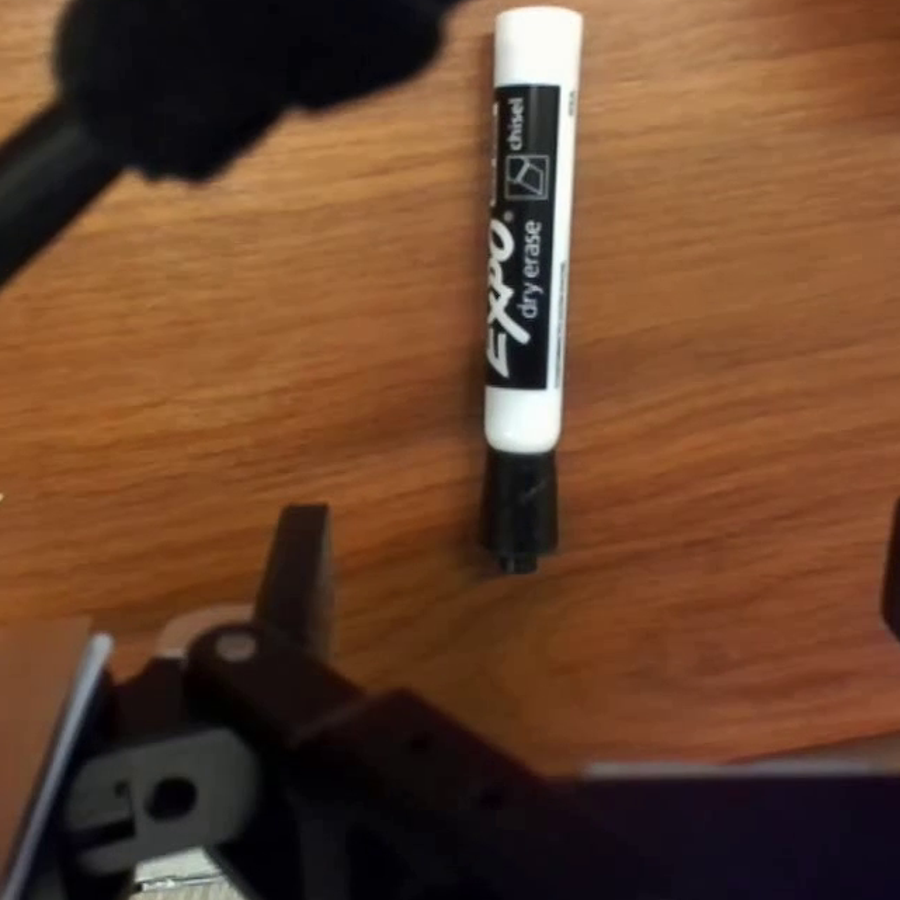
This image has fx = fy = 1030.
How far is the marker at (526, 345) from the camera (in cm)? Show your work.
True size ~ 12.1 cm
Opposite edges: (517, 572), (540, 8)
Size in pixels = sqrt((540 - 517)**2 + (572 - 8)**2) = 564 px
Depth = focal length * true size / size in pixels = 1030 * 12.1 / 564 = 22.1 cm
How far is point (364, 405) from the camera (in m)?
0.24
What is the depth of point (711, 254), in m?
0.24
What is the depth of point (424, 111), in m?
0.23
